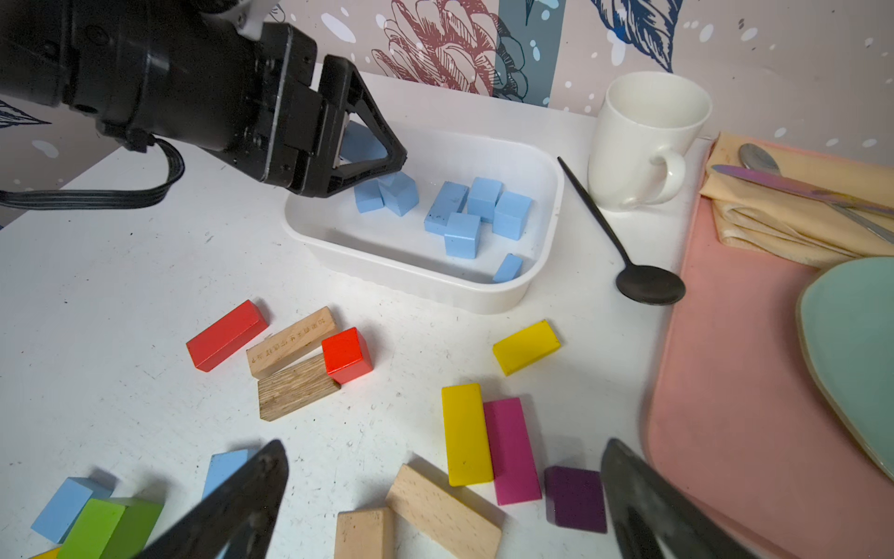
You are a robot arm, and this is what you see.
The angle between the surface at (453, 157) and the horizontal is 84 deg.
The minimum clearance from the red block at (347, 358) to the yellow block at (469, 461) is 2.5 in.
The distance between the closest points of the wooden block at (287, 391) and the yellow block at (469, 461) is 3.4 in.
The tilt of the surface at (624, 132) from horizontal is 85 deg.
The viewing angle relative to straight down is 33 deg.
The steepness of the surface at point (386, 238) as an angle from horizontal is 1 deg.
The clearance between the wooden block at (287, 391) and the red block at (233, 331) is 2.0 in.
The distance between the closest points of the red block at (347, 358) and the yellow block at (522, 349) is 3.9 in.
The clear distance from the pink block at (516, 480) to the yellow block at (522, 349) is 0.8 in.
